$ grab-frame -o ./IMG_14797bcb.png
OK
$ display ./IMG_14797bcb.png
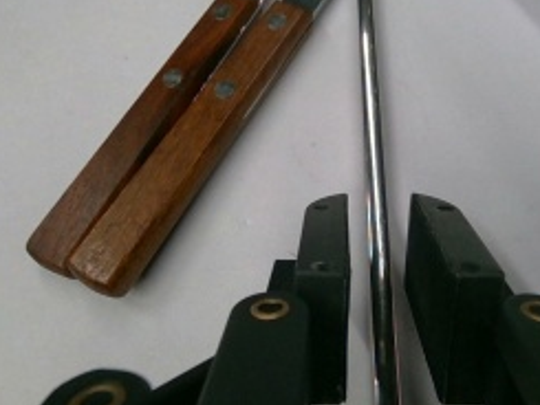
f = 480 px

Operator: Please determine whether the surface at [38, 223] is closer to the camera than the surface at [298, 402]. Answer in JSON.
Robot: {"value": false}
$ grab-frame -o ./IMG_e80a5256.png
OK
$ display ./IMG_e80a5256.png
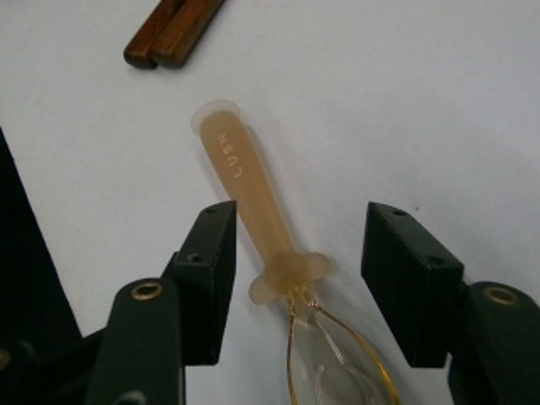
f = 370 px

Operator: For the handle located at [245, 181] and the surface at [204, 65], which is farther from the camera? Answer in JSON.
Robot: {"value": "surface at [204, 65]"}
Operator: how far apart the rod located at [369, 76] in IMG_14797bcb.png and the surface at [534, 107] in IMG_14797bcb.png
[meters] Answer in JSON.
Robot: {"value_m": 0.047}
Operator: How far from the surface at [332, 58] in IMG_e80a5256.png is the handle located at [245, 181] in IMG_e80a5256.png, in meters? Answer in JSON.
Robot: {"value_m": 0.073}
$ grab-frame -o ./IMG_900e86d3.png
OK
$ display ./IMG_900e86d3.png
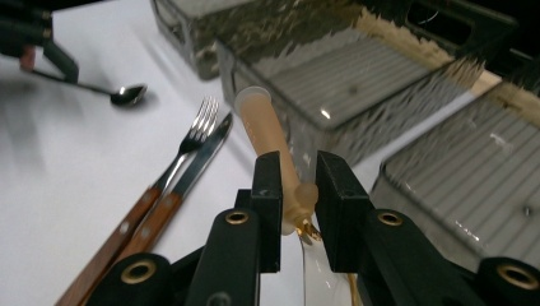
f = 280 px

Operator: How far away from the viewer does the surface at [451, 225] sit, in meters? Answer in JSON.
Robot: {"value_m": 0.213}
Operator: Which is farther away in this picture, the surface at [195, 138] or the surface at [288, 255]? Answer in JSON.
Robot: {"value": "surface at [195, 138]"}
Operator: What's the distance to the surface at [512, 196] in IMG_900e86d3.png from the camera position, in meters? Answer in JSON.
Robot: {"value_m": 0.229}
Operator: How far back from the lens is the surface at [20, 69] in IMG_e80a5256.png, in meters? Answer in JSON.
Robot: {"value_m": 0.212}
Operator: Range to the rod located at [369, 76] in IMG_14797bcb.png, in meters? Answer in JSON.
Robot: {"value_m": 0.136}
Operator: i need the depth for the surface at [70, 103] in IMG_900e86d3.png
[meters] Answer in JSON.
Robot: {"value_m": 0.300}
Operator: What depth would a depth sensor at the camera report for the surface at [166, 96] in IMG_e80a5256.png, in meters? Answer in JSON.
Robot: {"value_m": 0.176}
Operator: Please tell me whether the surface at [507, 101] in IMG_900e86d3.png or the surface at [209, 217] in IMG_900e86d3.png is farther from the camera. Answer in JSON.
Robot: {"value": "surface at [507, 101] in IMG_900e86d3.png"}
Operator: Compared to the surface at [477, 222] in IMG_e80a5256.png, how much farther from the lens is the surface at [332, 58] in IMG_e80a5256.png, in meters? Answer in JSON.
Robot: {"value_m": 0.045}
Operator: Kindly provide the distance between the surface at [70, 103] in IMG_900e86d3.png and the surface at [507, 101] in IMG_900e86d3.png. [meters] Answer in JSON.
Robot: {"value_m": 0.474}
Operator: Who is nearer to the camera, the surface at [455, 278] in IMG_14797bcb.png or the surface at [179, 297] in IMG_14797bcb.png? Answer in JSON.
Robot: {"value": "surface at [455, 278] in IMG_14797bcb.png"}
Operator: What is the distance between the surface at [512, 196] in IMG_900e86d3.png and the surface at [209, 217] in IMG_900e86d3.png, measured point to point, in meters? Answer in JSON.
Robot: {"value_m": 0.251}
